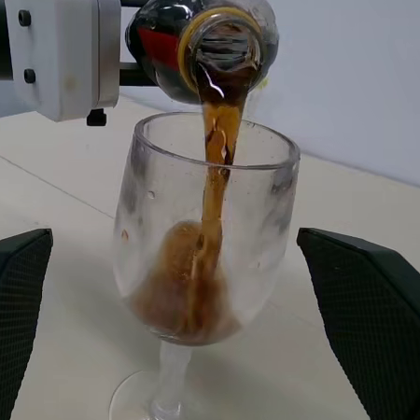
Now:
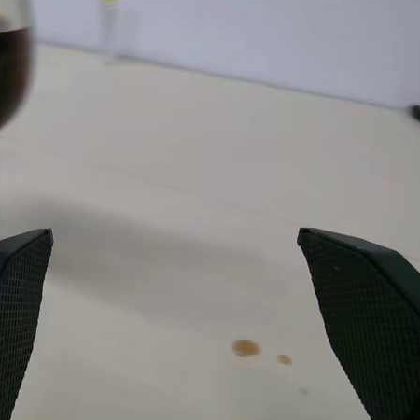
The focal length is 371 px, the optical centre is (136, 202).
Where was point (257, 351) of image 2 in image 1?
out of view
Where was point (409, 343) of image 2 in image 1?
on the gripper
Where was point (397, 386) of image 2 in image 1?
on the gripper
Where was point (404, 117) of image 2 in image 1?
out of view
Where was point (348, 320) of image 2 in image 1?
on the gripper
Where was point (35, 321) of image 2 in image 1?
on the gripper
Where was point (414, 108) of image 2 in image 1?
out of view
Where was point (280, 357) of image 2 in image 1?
out of view
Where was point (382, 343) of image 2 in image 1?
on the gripper
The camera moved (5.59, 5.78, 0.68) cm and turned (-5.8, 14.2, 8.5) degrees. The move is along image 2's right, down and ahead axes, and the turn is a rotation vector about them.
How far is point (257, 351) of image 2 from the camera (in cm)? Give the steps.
In image 1: out of view, so can't triangulate
Depth ≈ 19.2 cm
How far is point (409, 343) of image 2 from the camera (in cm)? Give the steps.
In image 1: it moves with the camera, so can't triangulate
Depth ≈ 6.2 cm
